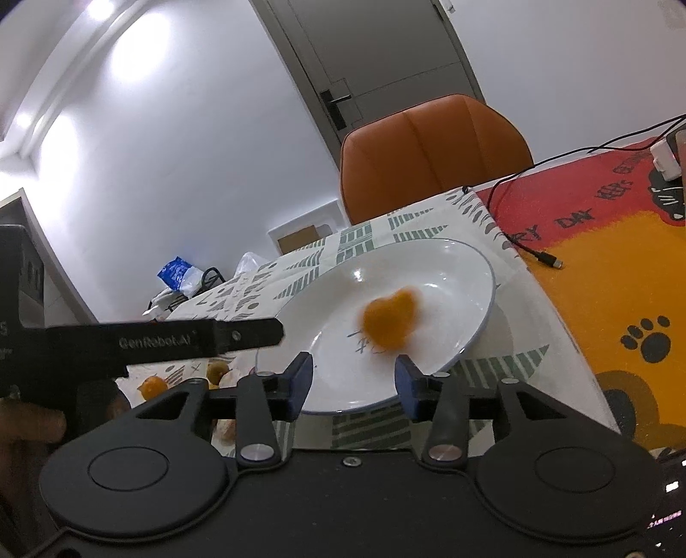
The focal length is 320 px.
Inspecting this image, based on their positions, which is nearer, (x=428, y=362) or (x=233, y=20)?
(x=428, y=362)

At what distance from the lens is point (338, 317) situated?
1.054ft

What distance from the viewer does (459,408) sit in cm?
7.4

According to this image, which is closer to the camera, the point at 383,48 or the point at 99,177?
the point at 383,48

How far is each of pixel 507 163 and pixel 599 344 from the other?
62.7cm

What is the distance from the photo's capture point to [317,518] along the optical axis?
0.133ft

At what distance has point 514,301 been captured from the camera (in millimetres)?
224

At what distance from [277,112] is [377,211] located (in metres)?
1.188

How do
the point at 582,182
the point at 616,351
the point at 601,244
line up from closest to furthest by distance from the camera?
the point at 616,351 → the point at 601,244 → the point at 582,182

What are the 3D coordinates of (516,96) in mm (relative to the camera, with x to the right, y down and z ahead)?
(686, -783, 1048)

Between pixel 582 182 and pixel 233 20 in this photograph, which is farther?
pixel 233 20

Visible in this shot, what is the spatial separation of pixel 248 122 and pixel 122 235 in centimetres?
128.7

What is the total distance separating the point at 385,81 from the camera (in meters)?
1.406

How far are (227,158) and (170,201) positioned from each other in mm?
504

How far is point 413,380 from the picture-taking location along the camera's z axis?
9.8 cm

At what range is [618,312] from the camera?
0.176 m

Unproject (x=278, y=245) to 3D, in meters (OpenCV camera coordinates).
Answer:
(-0.432, -0.223, 1.842)

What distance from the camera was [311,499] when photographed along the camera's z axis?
0.045 metres

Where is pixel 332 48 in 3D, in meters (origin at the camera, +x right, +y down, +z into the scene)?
(-0.105, -1.213, 1.329)

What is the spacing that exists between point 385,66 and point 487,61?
52.6 cm

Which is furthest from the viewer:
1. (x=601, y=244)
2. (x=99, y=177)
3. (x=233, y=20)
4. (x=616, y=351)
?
(x=99, y=177)

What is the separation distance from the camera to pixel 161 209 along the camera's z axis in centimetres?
179.9

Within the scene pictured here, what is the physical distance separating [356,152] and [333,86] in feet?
3.299
